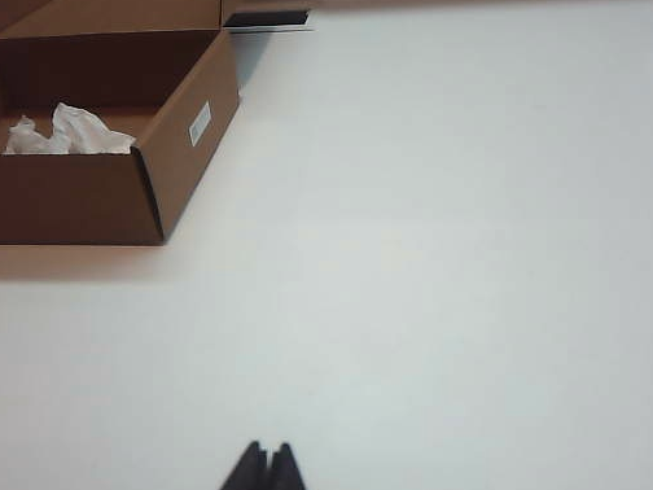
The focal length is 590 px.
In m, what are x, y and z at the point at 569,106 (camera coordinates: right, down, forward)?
(0.176, -0.100, 0.427)

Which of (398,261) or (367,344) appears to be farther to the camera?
(398,261)

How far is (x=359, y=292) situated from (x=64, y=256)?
0.567 feet

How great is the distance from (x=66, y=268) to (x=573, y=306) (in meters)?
0.27

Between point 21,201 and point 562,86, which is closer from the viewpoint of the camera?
point 21,201

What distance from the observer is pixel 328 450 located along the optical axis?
0.23m

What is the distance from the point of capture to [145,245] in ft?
1.11

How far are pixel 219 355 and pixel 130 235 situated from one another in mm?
106

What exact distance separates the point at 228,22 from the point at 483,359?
1.686 feet

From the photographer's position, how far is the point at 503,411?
0.772 ft

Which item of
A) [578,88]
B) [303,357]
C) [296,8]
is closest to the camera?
[303,357]

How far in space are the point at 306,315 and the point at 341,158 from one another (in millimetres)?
146

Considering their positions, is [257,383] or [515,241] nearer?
[257,383]

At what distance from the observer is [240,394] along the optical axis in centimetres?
25.2

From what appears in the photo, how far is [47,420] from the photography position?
24.9cm

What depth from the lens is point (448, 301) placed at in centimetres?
28.5

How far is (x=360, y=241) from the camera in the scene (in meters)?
0.33

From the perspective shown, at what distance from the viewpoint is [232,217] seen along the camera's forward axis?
13.95 inches

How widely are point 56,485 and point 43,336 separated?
0.281 feet

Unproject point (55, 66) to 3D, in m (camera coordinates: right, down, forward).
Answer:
(-0.219, -0.144, 0.475)

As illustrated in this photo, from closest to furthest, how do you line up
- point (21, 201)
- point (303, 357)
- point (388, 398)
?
point (388, 398), point (303, 357), point (21, 201)

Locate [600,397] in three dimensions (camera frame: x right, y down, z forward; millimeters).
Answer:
(109, 61, 237)

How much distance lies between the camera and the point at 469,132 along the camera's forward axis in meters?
0.41
